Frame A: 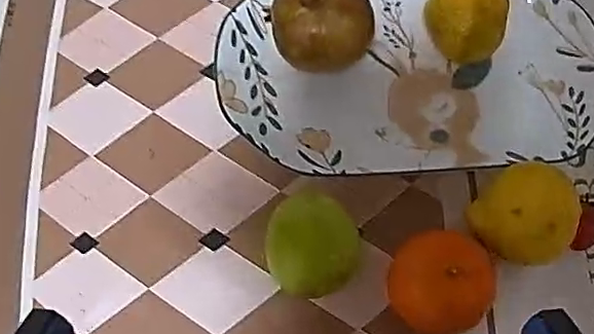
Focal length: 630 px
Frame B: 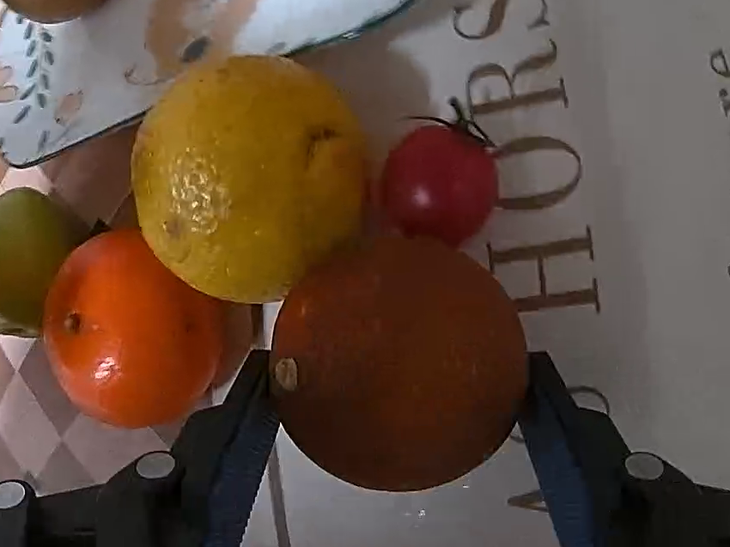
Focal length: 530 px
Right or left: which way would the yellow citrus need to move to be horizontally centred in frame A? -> left
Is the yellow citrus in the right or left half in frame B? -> left
